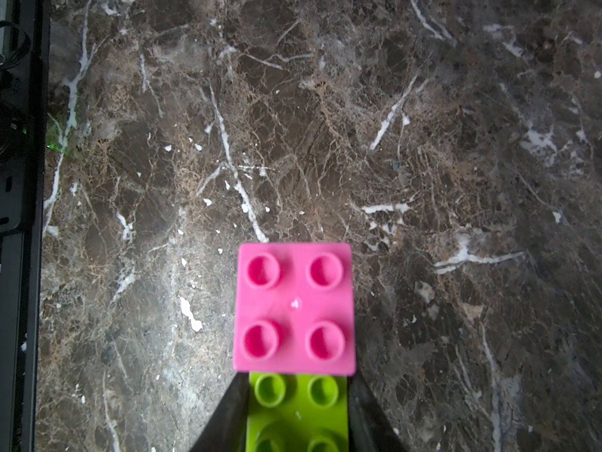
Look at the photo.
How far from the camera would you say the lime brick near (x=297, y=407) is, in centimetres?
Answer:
7.1cm or so.
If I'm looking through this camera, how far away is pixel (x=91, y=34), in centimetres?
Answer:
It's 28.9cm away.
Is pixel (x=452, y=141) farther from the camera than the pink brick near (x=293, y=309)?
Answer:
yes
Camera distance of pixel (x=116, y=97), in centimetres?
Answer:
I'd estimate 26.7cm.
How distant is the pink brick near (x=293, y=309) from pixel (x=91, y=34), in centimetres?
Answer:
Close to 39.6cm.
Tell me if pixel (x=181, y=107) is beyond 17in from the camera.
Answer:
no
